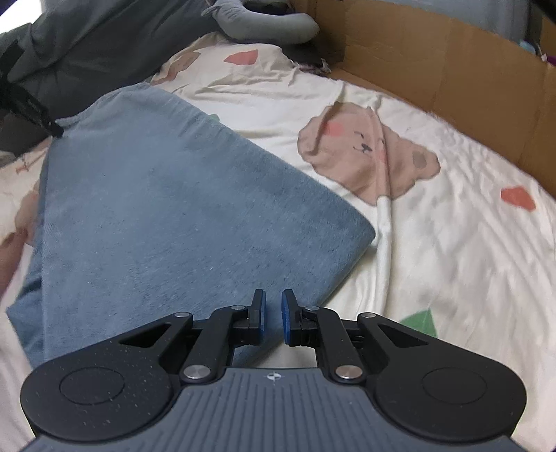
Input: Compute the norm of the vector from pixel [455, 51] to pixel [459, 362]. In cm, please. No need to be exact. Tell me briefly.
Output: Taking depth into account, pixel [455, 51] and pixel [459, 362] are 48cm apart.
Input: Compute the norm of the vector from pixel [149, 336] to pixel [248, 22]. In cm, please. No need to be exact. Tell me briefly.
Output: Taking depth into account, pixel [149, 336] and pixel [248, 22] are 61cm apart.
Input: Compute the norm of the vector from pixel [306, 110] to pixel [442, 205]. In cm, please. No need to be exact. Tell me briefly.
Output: Taking depth into account, pixel [306, 110] and pixel [442, 205] are 22cm apart.
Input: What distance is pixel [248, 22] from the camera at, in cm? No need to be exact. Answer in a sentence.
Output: From where the picture was taken, pixel [248, 22] is about 42cm away.
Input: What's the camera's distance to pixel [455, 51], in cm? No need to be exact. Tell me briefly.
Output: The camera depth at pixel [455, 51] is 27cm.
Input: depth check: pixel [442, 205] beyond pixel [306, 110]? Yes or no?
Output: No
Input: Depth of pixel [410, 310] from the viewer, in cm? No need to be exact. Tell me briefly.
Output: From the lens, pixel [410, 310] is about 16cm away.
